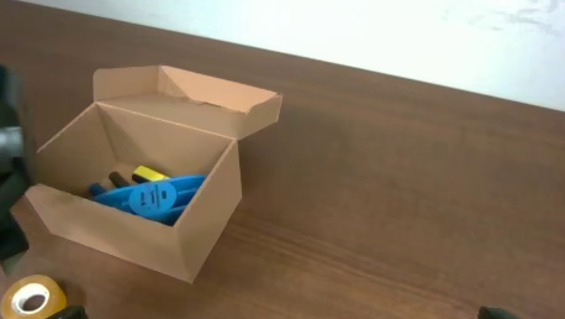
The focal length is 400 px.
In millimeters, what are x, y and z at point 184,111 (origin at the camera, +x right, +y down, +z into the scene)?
(-126, -61, 521)

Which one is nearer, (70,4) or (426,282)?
(426,282)

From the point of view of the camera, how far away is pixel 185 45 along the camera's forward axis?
2.611ft

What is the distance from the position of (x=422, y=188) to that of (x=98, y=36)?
686 millimetres

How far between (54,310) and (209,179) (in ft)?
0.666

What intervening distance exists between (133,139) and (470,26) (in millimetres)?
530

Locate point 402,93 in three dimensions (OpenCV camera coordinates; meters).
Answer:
(0.206, -0.112, 0.689)

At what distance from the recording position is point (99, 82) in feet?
1.661

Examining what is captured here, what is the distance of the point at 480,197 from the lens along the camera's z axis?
1.721ft

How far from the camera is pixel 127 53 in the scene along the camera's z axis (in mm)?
770

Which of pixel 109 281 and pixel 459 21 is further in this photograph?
pixel 459 21

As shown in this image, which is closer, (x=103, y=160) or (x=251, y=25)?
(x=103, y=160)

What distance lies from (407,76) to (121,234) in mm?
550

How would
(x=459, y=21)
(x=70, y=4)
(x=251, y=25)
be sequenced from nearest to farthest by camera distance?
(x=459, y=21) < (x=251, y=25) < (x=70, y=4)

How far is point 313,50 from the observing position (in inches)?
29.75

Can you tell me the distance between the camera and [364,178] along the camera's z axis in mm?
546

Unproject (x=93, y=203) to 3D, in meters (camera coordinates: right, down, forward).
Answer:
(-0.180, 0.042, 0.379)

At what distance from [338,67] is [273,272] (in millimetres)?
438

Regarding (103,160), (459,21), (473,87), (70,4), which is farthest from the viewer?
(70,4)

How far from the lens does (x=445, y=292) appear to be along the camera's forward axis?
0.426 m

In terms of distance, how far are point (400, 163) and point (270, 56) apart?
0.343m

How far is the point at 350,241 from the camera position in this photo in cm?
47.2

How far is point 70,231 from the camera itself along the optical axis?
44.1cm
